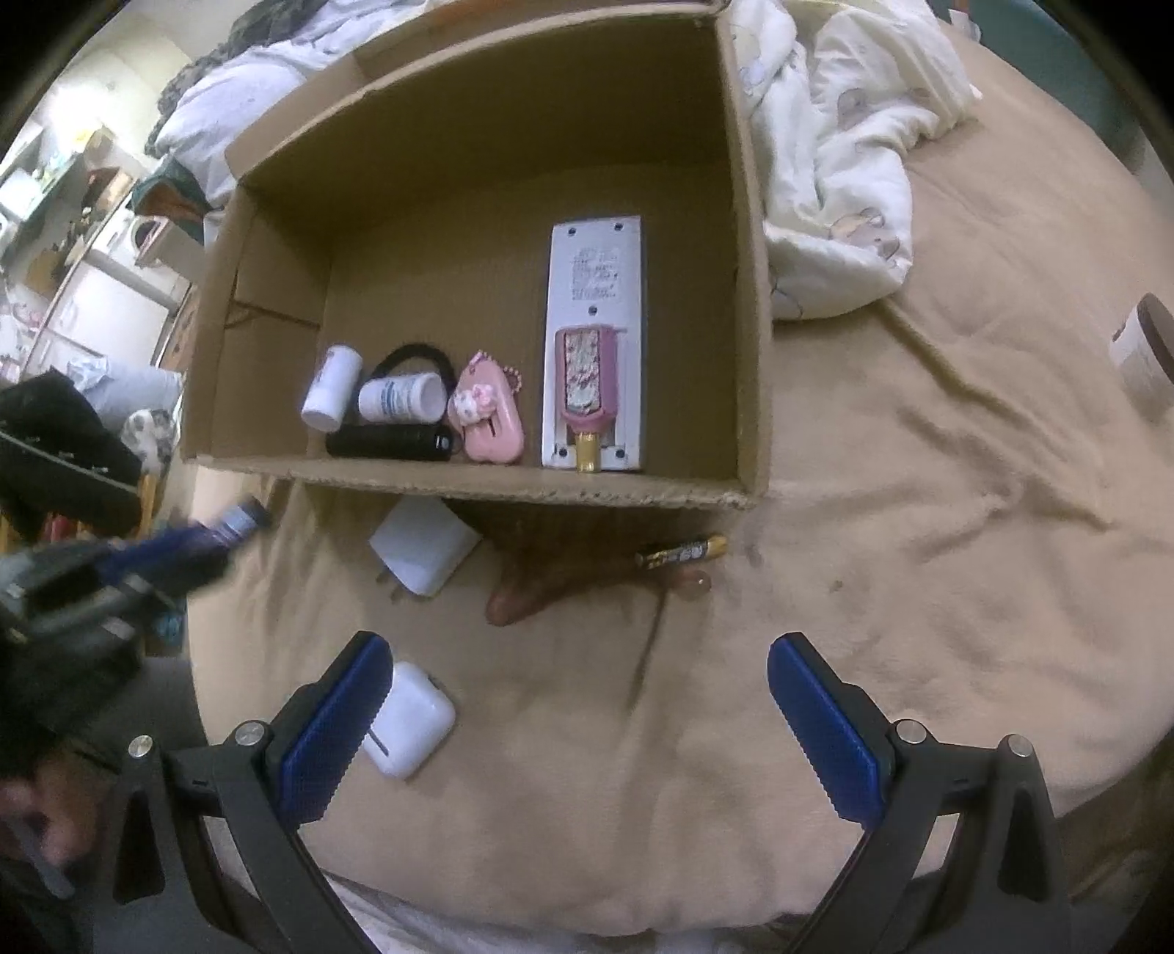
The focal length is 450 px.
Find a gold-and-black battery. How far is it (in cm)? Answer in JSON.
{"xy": [683, 552], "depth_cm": 18.2}
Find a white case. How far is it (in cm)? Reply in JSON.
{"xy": [408, 727], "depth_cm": 18.1}
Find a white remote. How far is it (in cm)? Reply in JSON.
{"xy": [594, 267], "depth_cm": 18.5}
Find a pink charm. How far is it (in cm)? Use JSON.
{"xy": [489, 419], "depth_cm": 21.3}
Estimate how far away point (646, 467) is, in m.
0.193
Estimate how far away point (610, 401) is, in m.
0.180
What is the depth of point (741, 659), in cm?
16.8
